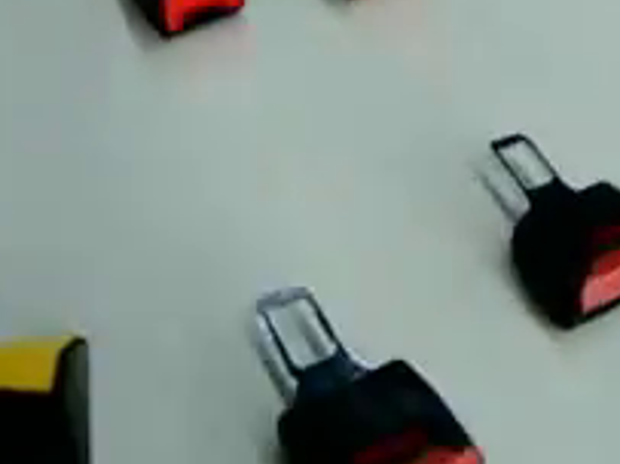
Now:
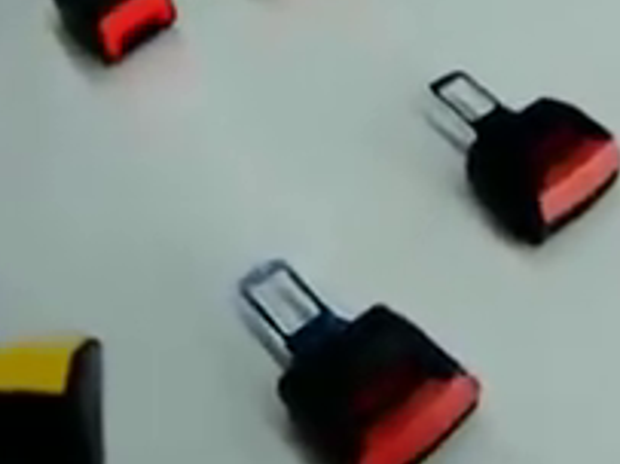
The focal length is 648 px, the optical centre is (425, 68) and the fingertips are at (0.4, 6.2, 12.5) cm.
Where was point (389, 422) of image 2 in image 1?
out of view
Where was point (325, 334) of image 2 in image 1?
[337, 377]
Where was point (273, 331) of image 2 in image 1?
[282, 361]
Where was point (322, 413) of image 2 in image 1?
[317, 458]
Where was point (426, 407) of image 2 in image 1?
out of view
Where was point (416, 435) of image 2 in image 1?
out of view
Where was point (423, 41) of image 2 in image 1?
[484, 91]
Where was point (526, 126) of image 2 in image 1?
[582, 208]
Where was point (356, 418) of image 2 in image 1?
out of view
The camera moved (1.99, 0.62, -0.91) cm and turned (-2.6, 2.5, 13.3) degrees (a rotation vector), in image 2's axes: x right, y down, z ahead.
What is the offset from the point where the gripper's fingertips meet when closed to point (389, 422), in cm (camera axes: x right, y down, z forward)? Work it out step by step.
In image 1: out of view, so can't triangulate
Estimated depth ~ 16.7 cm
Right of the camera ~ -1.1 cm
Down from the camera ~ 10.3 cm
From the fingertips = (right, down, depth) - fingertips = (-1.1, 10.3, 16.7) - (0.4, 6.2, 12.5) = (-1.5, 4.1, 4.2) cm
Would the fingertips close on that exact spot? no
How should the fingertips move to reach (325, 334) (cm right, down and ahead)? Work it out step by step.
In image 1: (337, 377)
Lens distortion: too large to triangulate
Estimated depth ~ 20.1 cm
Right of the camera ~ -3.3 cm
Down from the camera ~ 8.9 cm
From the fingertips = (right, down, depth) - fingertips = (-3.3, 8.9, 20.1) - (0.4, 6.2, 12.5) = (-3.7, 2.7, 7.6) cm
Would the fingertips close on that exact spot? no
